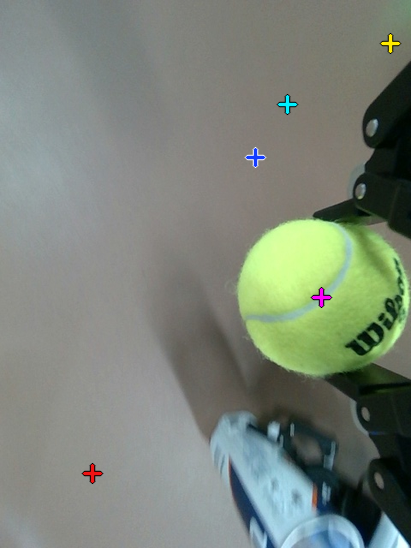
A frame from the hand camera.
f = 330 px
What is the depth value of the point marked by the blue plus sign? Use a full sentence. From the look of it, the point marked by the blue plus sign is 427 millimetres from the camera.
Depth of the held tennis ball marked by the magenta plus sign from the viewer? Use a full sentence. From where the picture was taken, the held tennis ball marked by the magenta plus sign is about 120 millimetres away.
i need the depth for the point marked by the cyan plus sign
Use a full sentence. From the lens, the point marked by the cyan plus sign is about 437 millimetres away.
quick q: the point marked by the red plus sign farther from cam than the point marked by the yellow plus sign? no
